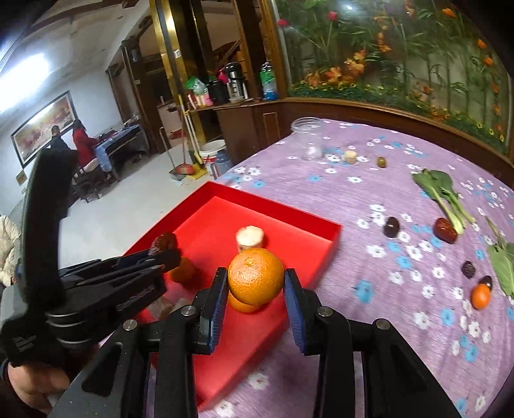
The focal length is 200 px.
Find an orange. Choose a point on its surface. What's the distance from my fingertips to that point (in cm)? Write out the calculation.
Where the fingertips would meet: pixel (255, 276), depth ≈ 12.9 cm
Orange: pixel (256, 273), depth ≈ 10.5 cm
Ahead = object depth − fingertip depth = 10.5 − 12.9 = -2.4 cm
Right of the fingertips ≈ 0.0 cm
Down from the fingertips ≈ -0.9 cm
Straight-line distance = √(ahead² + right² + down²) = √((-2.4)² + 0.0² + (-0.9)²) = 2.6 cm
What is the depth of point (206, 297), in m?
0.088
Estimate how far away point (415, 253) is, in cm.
19.7
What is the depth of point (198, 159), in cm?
211.6
